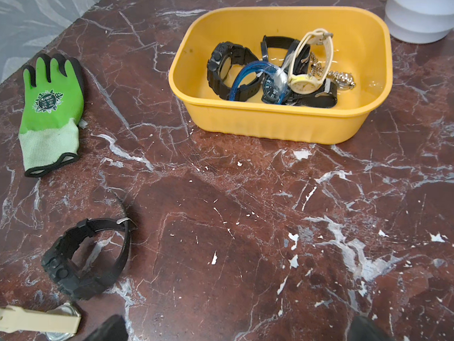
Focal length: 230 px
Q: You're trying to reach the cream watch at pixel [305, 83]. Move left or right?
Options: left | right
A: right
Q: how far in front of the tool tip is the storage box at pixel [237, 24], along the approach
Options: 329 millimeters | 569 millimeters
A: 329 millimeters
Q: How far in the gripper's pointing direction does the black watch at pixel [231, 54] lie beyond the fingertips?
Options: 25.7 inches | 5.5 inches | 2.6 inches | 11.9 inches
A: 11.9 inches
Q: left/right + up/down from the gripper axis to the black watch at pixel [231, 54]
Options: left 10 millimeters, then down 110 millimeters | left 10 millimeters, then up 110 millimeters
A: left 10 millimeters, then up 110 millimeters
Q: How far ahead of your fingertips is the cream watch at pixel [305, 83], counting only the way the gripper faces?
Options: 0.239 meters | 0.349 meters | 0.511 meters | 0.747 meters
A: 0.239 meters
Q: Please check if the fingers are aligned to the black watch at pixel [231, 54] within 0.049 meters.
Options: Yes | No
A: No
